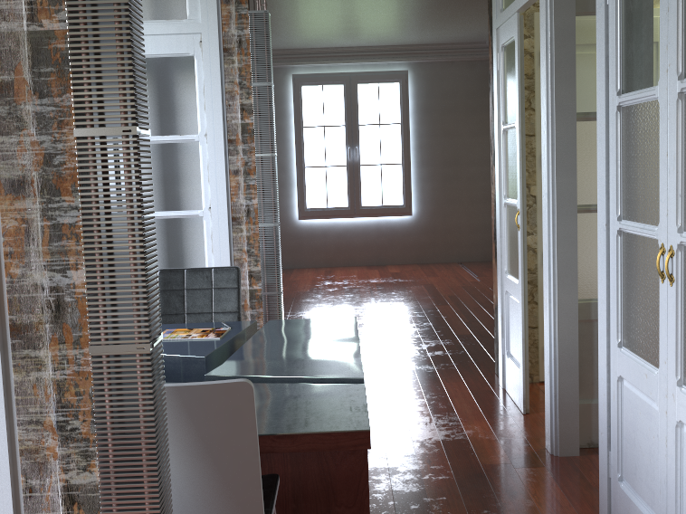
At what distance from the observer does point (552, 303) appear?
373 centimetres

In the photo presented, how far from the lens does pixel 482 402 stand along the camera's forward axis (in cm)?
470

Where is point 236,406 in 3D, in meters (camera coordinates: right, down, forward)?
(-0.25, 0.35, 1.90)

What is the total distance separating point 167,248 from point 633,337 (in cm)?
310

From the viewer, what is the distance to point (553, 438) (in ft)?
12.5

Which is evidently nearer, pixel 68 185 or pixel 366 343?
pixel 68 185

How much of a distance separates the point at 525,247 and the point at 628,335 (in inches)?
63.3

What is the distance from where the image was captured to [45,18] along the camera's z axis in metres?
1.44

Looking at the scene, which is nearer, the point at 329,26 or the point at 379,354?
the point at 379,354

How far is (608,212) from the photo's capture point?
2.88 meters

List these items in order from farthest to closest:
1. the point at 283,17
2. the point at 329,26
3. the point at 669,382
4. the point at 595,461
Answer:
the point at 329,26 > the point at 283,17 > the point at 595,461 > the point at 669,382

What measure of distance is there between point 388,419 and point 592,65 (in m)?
2.14

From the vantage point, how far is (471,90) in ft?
36.1

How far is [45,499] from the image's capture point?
5.07 ft

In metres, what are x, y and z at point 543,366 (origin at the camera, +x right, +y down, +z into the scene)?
(1.26, 0.69, 5.03)

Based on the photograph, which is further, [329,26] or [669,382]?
[329,26]

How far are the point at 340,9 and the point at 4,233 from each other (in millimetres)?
7152

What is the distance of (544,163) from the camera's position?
3718 mm

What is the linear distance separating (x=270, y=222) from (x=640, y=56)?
8.16 ft

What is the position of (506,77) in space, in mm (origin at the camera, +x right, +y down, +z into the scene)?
(942, -1036, 4596)

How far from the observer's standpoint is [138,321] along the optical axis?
4.89 ft

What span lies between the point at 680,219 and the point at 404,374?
3275 millimetres

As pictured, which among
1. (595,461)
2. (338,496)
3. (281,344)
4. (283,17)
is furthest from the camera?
(283,17)
